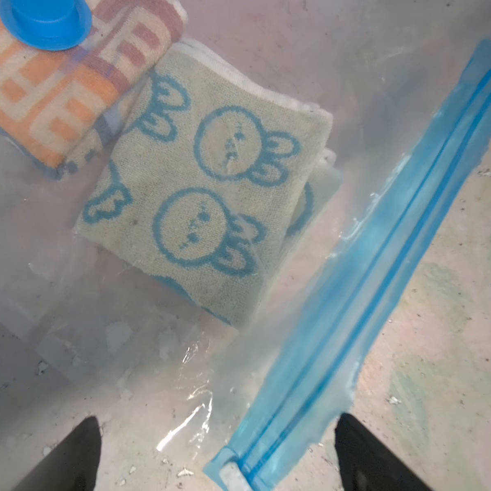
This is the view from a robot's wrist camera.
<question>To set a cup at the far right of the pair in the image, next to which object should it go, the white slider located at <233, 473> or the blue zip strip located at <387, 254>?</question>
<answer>the blue zip strip</answer>
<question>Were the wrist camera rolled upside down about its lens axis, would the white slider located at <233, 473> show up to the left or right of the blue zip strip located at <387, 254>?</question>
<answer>right</answer>
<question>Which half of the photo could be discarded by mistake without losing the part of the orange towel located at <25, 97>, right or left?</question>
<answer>right</answer>
